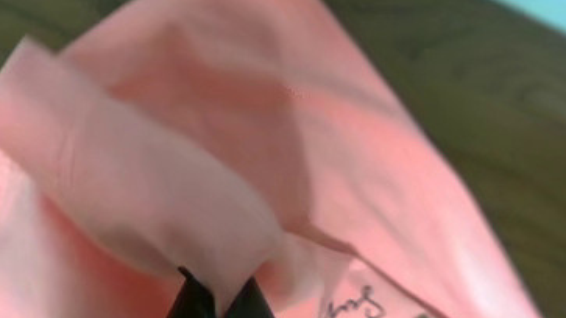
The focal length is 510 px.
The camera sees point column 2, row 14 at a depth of 21 cm.
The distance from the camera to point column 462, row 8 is 33 cm.
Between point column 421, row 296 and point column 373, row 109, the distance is 11 cm.
